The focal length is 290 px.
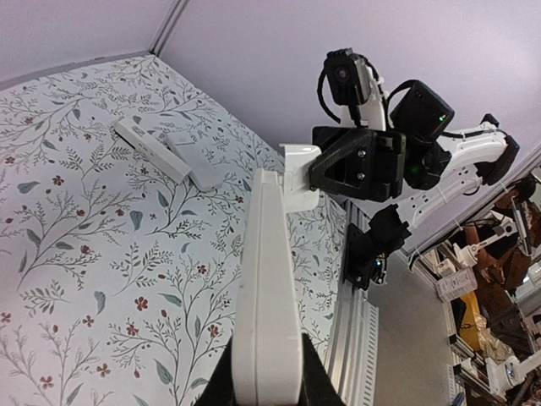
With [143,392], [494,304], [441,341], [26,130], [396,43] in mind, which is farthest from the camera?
[494,304]

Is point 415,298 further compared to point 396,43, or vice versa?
point 415,298

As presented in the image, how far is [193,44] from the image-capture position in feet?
2.379

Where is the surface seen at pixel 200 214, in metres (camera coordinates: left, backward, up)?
(0.106, -0.450, -0.024)

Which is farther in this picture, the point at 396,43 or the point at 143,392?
the point at 396,43

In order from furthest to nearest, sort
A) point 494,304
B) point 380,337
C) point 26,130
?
point 494,304
point 380,337
point 26,130

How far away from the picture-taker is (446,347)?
65.7 centimetres

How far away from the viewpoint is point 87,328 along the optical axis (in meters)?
0.240

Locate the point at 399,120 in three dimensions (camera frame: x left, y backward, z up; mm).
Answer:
(-155, -307, 92)

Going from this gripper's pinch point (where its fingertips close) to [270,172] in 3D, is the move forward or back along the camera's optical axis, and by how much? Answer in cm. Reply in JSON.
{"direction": "forward", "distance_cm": 6.0}

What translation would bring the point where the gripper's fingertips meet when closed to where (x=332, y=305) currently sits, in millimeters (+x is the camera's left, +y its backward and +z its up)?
(-119, -403, -144)

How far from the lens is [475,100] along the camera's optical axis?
58.1cm

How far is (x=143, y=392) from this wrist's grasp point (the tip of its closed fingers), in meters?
0.240

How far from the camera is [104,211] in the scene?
342 mm

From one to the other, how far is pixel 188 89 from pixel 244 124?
0.174m

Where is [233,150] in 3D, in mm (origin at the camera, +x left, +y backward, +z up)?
(75, -627, 108)

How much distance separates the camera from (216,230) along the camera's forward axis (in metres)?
0.449

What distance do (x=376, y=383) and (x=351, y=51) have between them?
20.45 inches

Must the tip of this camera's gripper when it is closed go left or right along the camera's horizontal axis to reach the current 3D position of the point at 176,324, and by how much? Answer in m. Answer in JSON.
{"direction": "left", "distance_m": 0.109}

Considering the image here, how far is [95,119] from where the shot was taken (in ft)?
1.402

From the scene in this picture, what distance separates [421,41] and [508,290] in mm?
4398

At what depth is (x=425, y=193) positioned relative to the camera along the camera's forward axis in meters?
0.528

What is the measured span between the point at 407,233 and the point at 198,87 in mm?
671

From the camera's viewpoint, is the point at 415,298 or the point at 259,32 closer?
the point at 259,32

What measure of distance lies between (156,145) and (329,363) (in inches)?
17.77

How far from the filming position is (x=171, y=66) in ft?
2.536

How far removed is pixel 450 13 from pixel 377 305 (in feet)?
2.363
